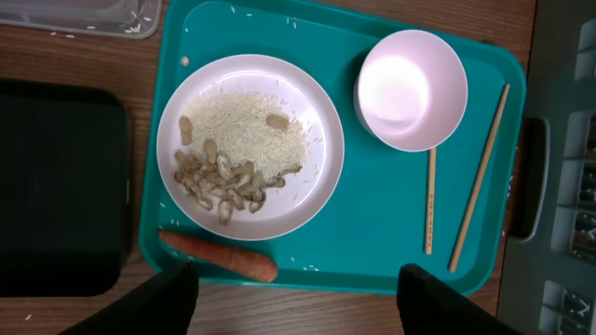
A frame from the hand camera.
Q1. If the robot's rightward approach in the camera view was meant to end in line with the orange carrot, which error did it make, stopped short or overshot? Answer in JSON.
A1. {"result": "overshot"}

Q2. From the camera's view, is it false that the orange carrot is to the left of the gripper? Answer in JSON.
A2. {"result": "no"}

